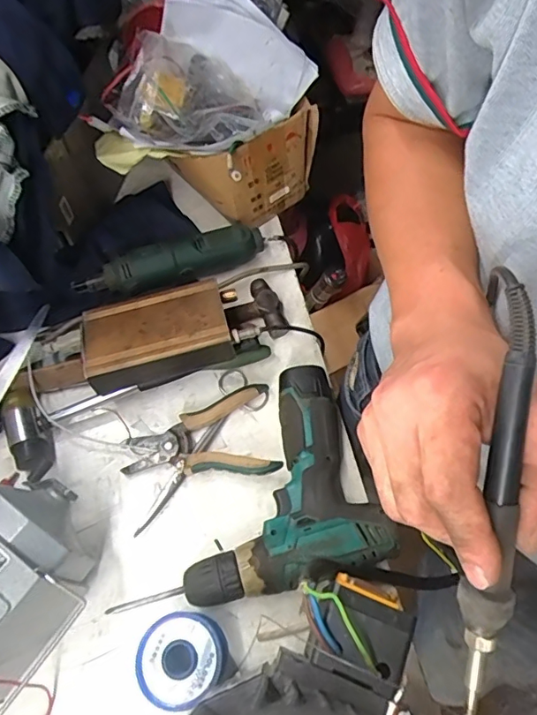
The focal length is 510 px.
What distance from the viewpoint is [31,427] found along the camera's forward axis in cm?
50.0

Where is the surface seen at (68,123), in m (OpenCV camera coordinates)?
(-0.177, -0.207, 0.447)

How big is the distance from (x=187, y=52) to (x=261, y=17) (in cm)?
8.5

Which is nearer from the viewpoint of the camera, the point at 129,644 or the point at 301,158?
the point at 129,644

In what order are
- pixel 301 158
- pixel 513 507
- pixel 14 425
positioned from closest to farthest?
1. pixel 513 507
2. pixel 14 425
3. pixel 301 158

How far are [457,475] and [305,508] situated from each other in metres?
0.266

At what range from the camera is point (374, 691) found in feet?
0.976

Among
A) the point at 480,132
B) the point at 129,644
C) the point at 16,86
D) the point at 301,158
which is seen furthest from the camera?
the point at 301,158

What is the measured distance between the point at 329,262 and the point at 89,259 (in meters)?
0.657

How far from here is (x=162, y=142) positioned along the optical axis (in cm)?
54.4

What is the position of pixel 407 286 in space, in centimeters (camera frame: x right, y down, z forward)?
(8.4, -4.3, 30.5)

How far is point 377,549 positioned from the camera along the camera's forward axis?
43.2 centimetres

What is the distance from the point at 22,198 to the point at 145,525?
0.317 metres

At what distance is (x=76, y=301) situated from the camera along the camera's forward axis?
57.9 cm

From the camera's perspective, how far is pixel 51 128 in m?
0.439

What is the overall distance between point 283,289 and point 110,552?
1.108ft

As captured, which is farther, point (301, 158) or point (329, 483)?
point (301, 158)

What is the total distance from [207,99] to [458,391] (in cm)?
44.7

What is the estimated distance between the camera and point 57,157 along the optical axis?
1.694 feet

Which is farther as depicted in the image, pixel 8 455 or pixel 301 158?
pixel 301 158

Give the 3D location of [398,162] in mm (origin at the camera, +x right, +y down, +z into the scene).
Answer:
(92, -138, 357)

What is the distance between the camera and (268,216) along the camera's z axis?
2.122 ft

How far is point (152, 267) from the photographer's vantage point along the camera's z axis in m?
0.569
